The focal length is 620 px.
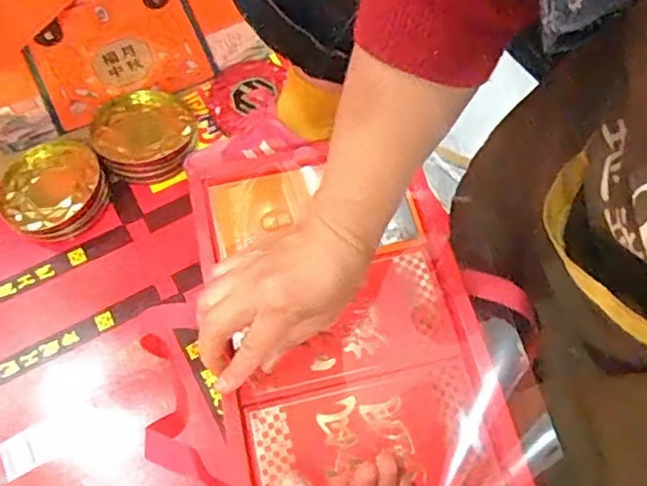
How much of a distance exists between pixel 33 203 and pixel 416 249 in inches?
18.58

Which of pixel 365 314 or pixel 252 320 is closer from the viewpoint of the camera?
pixel 252 320

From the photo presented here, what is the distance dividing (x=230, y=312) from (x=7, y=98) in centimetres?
48.0

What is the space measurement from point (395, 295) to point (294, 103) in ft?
0.87

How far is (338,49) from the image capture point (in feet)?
1.80

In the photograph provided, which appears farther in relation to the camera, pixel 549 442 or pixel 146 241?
pixel 146 241

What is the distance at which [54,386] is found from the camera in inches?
25.65

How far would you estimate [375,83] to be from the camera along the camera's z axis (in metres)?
0.35

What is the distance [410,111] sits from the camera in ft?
1.17

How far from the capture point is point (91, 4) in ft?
2.16

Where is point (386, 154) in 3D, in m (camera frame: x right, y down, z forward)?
(0.037, -0.053, 0.370)

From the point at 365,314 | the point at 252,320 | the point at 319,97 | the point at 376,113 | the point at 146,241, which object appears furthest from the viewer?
the point at 146,241

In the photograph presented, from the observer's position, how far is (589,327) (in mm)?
401

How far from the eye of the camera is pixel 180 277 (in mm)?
707

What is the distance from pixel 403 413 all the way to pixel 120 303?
0.38 metres

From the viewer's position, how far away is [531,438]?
0.44m

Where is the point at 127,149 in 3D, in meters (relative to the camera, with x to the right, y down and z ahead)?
(-0.234, -0.112, 0.742)

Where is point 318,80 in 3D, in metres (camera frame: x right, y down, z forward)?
(-0.005, -0.154, 0.590)

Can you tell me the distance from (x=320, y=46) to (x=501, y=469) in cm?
37.4

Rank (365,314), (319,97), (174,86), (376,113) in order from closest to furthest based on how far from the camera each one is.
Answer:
(376,113), (365,314), (319,97), (174,86)

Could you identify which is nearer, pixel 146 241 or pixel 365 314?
pixel 365 314

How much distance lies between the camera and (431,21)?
314 millimetres

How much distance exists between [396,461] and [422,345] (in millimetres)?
87
